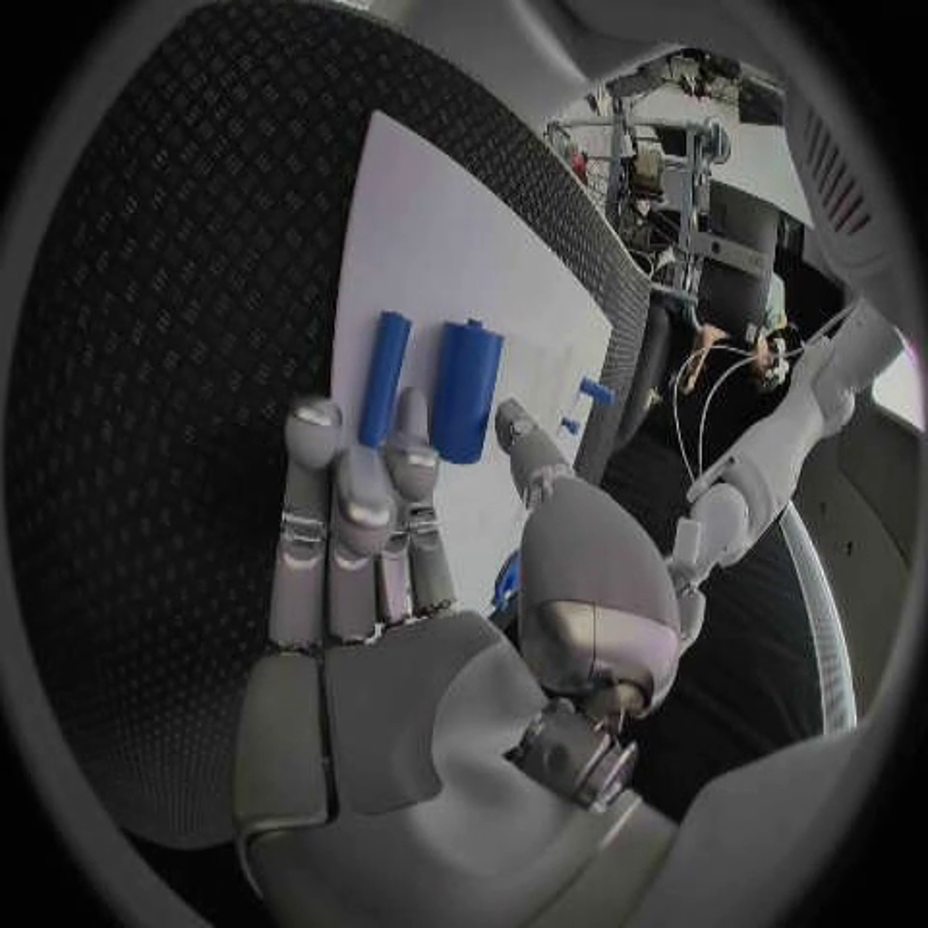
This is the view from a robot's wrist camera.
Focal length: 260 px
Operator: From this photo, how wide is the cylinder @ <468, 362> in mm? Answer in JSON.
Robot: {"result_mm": 30}
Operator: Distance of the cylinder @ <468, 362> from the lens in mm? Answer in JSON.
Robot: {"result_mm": 132}
